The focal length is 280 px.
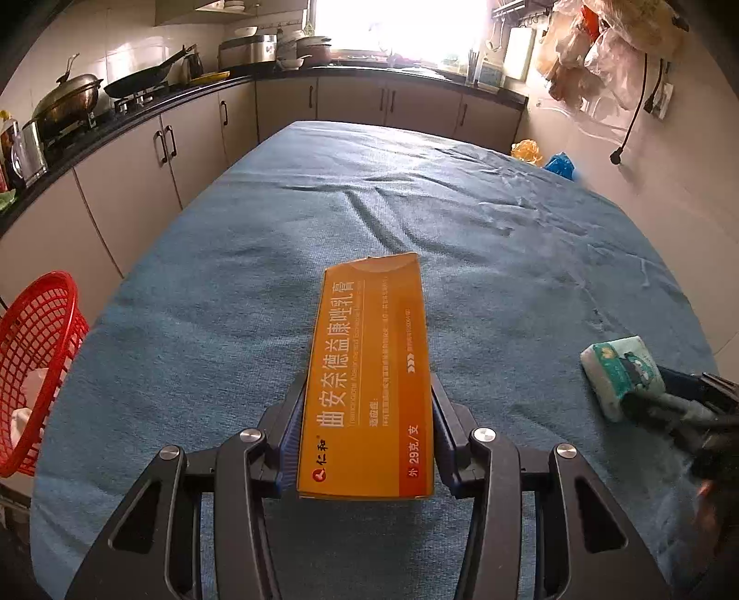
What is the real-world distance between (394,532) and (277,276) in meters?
0.152

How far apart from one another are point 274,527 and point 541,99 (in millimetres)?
1537

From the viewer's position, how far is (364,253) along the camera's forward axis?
19.0 centimetres

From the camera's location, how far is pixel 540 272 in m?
0.203

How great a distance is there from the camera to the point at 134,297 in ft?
0.467

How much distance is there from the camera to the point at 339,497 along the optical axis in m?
0.073

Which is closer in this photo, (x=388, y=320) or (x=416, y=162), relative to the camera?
(x=388, y=320)

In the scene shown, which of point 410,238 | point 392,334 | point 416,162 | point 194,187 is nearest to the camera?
point 392,334

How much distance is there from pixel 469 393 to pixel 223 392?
0.394 feet

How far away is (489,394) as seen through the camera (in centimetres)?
13.1

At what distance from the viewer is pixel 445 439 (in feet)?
0.253

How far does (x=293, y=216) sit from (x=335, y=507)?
199 mm

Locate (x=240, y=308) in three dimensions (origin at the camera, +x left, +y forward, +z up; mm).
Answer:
(72, 150, 0)

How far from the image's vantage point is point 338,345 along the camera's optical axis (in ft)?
0.342

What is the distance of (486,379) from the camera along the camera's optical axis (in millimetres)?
137

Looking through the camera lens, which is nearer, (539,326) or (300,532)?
(300,532)

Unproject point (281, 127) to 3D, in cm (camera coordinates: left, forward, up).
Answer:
(48.2, 129.4, 99.7)
